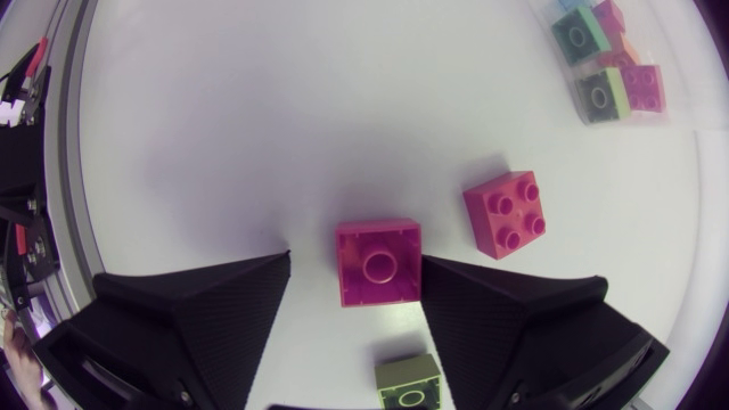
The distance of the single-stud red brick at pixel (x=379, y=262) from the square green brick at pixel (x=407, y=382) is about 63 mm.
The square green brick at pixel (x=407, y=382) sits 96 mm from the camera.
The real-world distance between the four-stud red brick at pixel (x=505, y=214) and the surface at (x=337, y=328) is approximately 96 mm.
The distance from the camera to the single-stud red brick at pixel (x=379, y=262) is 102 mm.
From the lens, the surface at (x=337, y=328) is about 118 mm away.
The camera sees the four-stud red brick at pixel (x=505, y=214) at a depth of 96 mm.
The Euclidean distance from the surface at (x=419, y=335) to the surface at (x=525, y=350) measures 91 mm.
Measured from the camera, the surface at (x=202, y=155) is 112 mm away.
